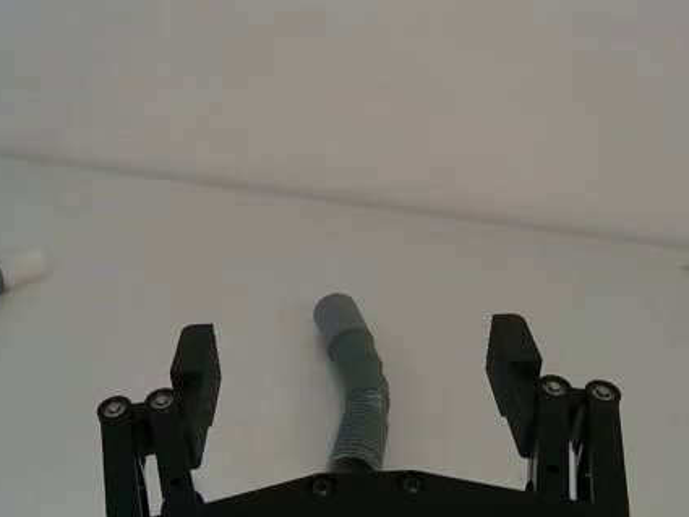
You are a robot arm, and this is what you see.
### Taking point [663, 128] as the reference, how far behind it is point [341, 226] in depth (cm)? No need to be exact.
8 cm

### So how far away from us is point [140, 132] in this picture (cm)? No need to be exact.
52 cm

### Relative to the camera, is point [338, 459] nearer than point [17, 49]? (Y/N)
Y

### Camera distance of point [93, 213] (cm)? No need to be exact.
49 cm

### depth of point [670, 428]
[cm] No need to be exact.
29 cm

